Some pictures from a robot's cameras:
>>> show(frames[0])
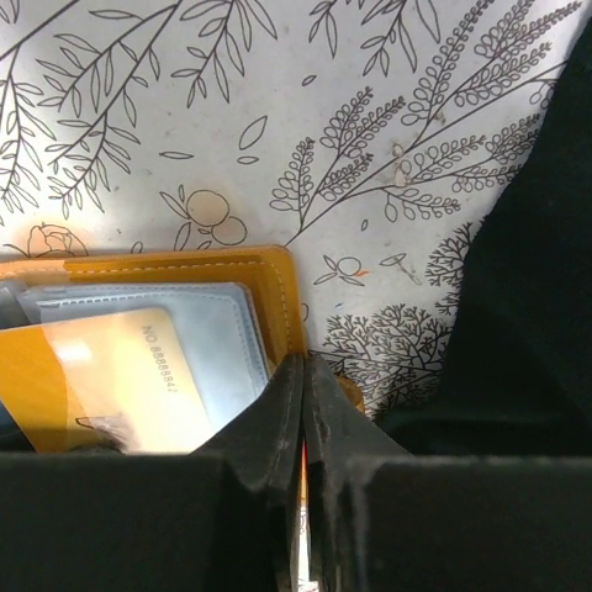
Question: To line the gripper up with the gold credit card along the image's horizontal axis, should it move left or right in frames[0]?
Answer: Left.

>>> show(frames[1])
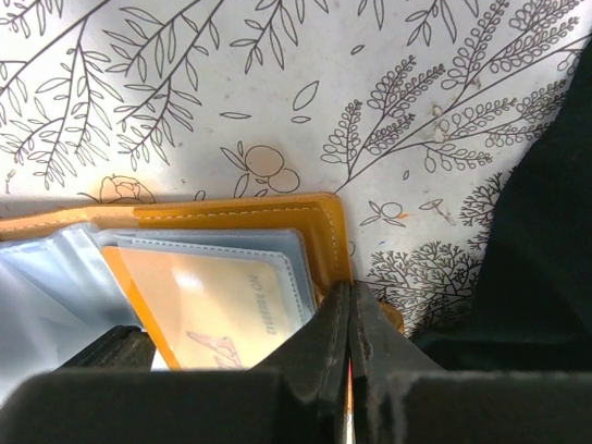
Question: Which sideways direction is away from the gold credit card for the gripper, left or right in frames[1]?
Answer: Right.

